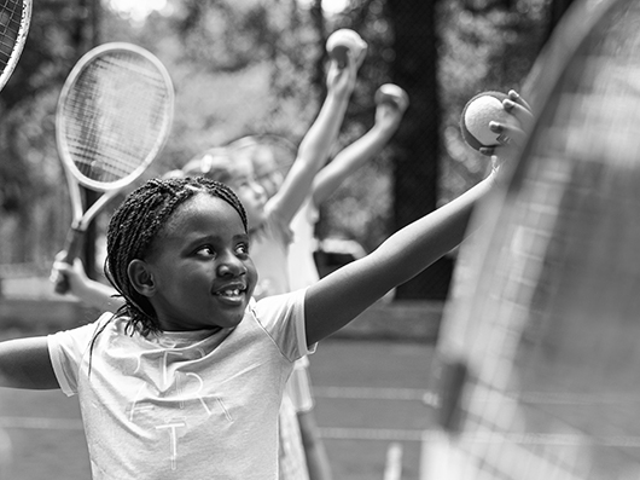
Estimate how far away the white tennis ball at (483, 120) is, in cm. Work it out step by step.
Opposite edges: (486, 91), (486, 155)
Actual size: about 11.9 cm
Size in pixels = 155 - 91 = 64 px
Focal length: about 1230 px
Distance = focal length * actual size / size in pixels = 1230 * 11.9 / 64 = 228.7 cm
